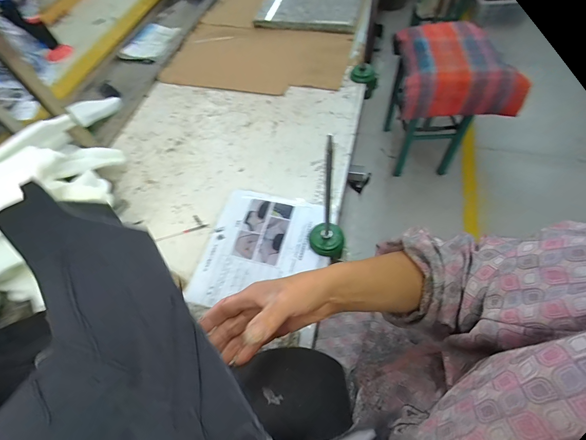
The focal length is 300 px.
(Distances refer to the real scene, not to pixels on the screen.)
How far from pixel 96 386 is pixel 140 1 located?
3.633 feet

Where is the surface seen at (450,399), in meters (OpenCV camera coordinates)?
(0.127, 0.145, 0.245)

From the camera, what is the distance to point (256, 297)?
0.963ft

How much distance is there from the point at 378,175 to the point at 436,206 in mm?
317

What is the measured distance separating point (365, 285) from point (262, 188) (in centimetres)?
33.1

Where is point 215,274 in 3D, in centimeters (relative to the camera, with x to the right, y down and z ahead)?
(-12.9, 9.0, 50.4)

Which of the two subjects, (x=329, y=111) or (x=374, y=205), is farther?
(x=374, y=205)

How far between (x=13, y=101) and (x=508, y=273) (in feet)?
3.277

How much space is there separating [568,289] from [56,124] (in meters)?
0.725

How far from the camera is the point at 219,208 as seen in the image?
1.868ft

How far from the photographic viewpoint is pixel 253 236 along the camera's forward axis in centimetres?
53.6

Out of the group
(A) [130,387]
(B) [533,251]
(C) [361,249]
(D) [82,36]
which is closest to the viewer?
(A) [130,387]

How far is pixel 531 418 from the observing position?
0.590 feet

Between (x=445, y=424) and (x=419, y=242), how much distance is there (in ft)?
0.570

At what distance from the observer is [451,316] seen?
32.8 cm

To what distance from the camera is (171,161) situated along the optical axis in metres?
0.643

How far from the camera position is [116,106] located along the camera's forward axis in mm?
737

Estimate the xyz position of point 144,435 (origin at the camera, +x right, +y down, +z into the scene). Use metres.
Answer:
(-0.089, 0.129, 0.181)

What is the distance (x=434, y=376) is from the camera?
39.4 cm

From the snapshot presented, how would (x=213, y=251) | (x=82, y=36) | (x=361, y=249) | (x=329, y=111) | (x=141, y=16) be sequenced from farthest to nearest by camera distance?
(x=361, y=249)
(x=141, y=16)
(x=82, y=36)
(x=329, y=111)
(x=213, y=251)

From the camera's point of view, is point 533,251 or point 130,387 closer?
point 130,387

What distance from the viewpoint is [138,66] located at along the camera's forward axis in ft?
2.737

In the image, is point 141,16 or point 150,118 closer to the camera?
point 150,118
